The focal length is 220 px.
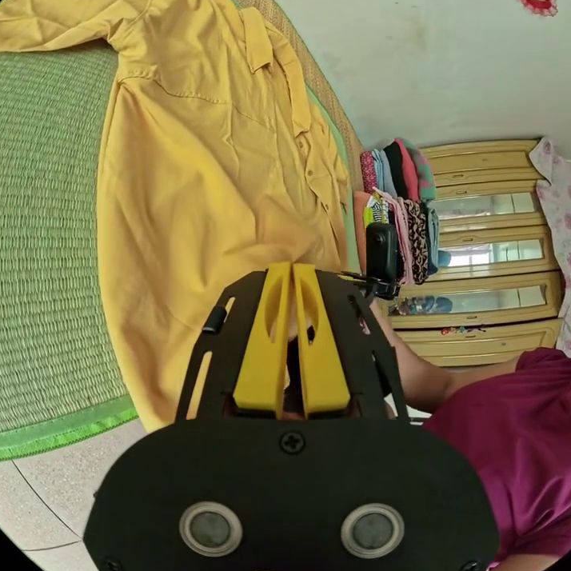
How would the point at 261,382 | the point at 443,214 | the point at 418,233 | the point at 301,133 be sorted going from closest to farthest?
1. the point at 261,382
2. the point at 301,133
3. the point at 418,233
4. the point at 443,214

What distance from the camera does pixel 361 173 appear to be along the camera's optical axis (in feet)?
3.718

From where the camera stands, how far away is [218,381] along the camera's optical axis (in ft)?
0.223

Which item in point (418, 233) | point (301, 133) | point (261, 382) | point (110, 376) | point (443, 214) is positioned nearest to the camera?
point (261, 382)

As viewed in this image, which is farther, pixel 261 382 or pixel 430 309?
pixel 430 309

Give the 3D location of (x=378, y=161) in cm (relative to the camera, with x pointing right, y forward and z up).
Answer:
(54.1, 112.3, 71.3)

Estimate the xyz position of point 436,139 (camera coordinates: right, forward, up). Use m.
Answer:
(1.126, 1.233, 1.077)

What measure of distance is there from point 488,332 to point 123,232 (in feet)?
7.863

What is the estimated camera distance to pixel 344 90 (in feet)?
2.675

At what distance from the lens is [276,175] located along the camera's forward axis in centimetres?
39.3

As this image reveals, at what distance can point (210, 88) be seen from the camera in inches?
9.71

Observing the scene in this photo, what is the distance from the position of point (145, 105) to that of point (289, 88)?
1.546 feet

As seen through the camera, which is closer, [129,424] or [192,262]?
[129,424]

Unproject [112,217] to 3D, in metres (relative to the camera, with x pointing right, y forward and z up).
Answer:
(-0.145, 0.151, 0.055)

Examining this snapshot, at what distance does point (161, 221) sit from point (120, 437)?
0.208m

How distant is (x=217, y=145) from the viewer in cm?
26.6

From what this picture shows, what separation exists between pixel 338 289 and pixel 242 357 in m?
0.054

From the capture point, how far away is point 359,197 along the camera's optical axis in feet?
3.007

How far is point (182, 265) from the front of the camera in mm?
216

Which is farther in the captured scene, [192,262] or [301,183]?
[301,183]

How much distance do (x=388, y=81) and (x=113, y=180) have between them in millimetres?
1227

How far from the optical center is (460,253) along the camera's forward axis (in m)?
1.562

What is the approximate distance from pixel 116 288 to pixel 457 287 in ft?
7.234
